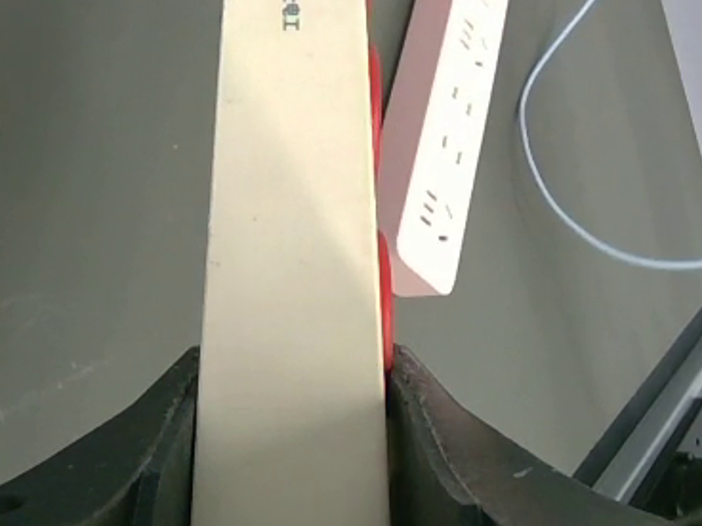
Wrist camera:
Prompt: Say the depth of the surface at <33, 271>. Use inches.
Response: 8.5 inches

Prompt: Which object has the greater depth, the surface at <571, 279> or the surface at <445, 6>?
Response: the surface at <571, 279>

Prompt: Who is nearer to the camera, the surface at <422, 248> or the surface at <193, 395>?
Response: the surface at <193, 395>

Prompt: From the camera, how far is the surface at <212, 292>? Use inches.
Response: 4.6 inches

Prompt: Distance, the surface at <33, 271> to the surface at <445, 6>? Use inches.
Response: 9.2 inches

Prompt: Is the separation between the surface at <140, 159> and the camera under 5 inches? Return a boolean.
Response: false

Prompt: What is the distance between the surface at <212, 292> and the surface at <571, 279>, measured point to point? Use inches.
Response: 15.3 inches

